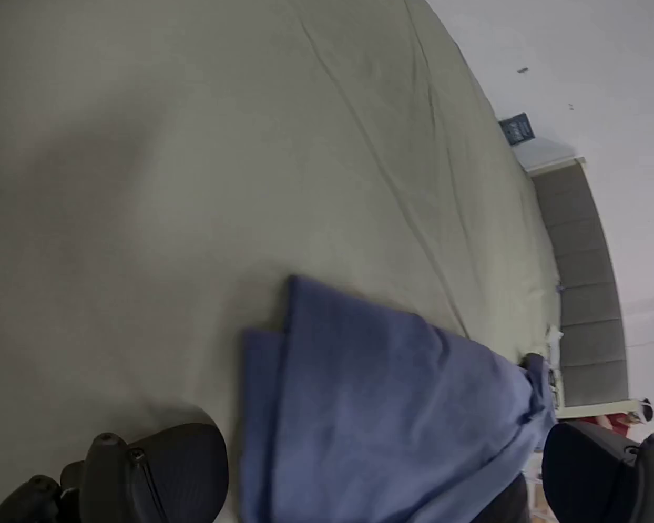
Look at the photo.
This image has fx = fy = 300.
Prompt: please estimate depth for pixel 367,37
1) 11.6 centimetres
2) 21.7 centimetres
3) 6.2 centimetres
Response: 2) 21.7 centimetres

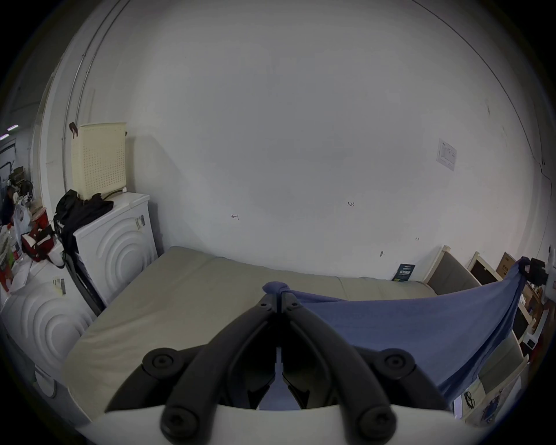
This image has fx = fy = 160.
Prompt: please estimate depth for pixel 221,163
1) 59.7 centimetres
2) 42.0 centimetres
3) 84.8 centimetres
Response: 3) 84.8 centimetres

